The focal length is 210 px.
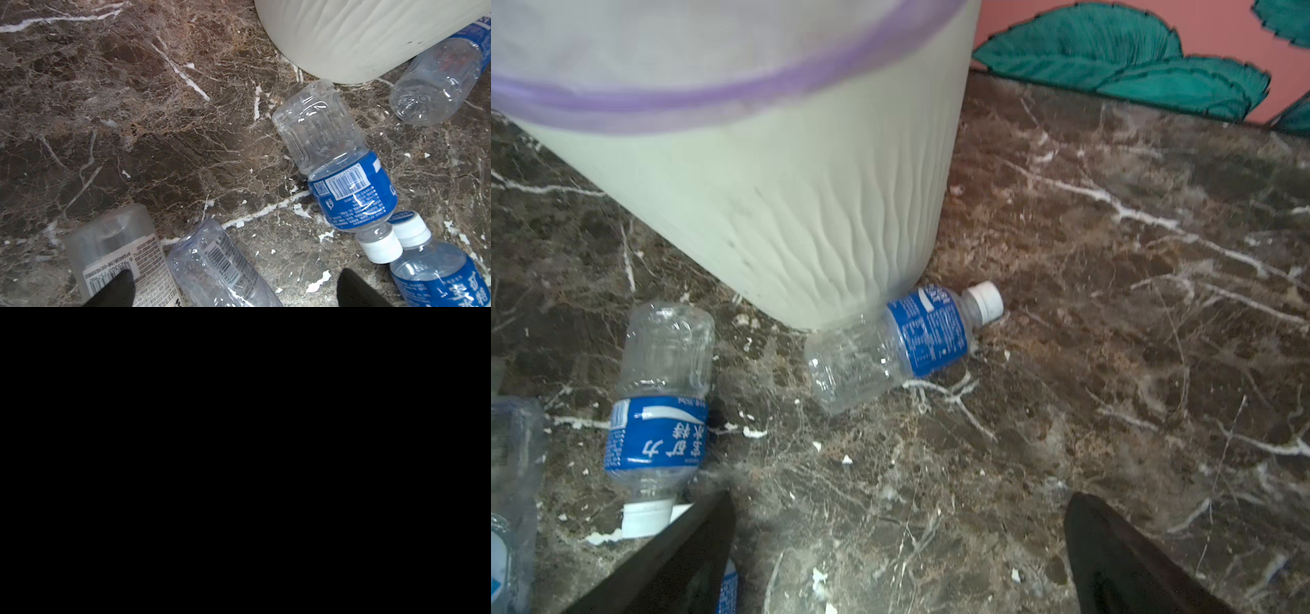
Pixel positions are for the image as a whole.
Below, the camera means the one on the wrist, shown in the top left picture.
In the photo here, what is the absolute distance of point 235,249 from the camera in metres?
0.16

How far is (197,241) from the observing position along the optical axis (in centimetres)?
15.5

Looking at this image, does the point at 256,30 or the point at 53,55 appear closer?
the point at 53,55

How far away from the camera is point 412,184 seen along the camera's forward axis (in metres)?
0.27

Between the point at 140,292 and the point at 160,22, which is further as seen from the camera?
the point at 160,22

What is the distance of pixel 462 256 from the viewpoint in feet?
0.63

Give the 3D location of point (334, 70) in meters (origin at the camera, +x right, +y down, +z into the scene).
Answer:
(0.097, -0.085, 0.245)

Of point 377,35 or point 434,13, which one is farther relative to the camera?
point 377,35

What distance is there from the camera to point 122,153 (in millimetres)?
202

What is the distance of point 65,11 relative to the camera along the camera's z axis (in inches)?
8.49

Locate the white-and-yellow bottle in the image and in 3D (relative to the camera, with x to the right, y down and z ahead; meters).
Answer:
(154, 292), at (-0.062, 0.088, 0.141)

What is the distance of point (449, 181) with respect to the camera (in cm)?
28.2

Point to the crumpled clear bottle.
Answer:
(224, 291)

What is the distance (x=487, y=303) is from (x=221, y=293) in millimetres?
213

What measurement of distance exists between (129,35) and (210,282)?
240 millimetres

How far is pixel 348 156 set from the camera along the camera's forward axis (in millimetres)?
186

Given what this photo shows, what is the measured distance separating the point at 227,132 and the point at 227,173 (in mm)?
42

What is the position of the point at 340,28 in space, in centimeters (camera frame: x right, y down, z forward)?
(8.3, -10.2, 19.6)

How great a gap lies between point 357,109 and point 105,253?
0.29 metres
